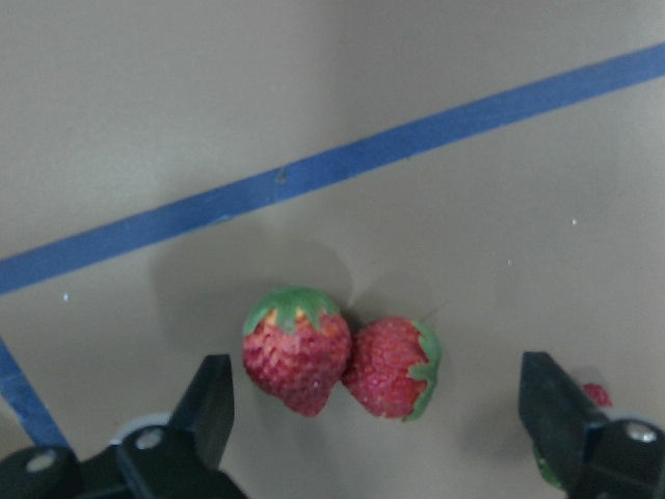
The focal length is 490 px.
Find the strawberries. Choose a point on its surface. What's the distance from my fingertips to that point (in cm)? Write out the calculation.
Where the fingertips would meet: at (375, 365), depth ≈ 15.9 cm
Strawberries: at (296, 349), depth ≈ 13.4 cm
Forward = object depth − fingertip depth = 13.4 − 15.9 = -2.5 cm
Right of the fingertips ≈ -2.4 cm
Down from the fingertips ≈ -1.1 cm
Total distance = √(forward² + right² + down²) = √((-2.5)² + (-2.4)² + (-1.1)²) = 3.6 cm
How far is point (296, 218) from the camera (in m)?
0.148
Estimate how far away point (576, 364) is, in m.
0.185
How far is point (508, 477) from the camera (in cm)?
19.9
